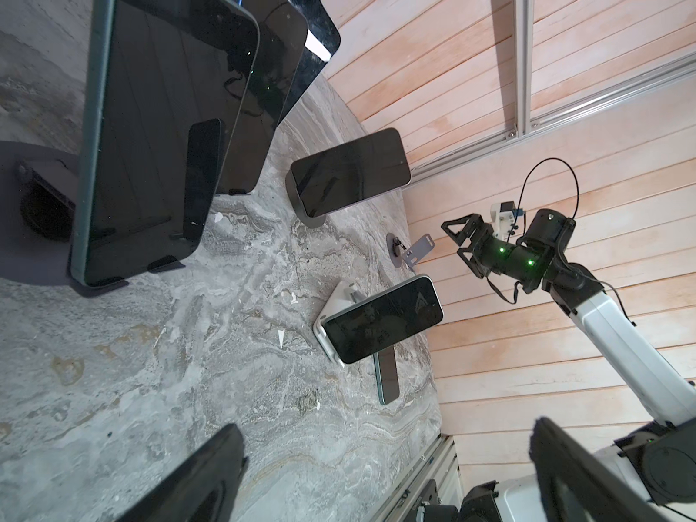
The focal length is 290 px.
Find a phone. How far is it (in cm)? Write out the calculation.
Location: (387, 318)
Endpoints: (332, 344), (436, 294)
Span in the image = sqrt((436 - 332)^2 + (344 - 294)^2) = 115 px
Real span: about 14.5 cm
Depth = focal length * real span / span in the image = 290 * 14.5 / 115 = 36.6 cm
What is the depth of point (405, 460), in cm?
52.2
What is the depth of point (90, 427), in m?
0.172
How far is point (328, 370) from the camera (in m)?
0.384
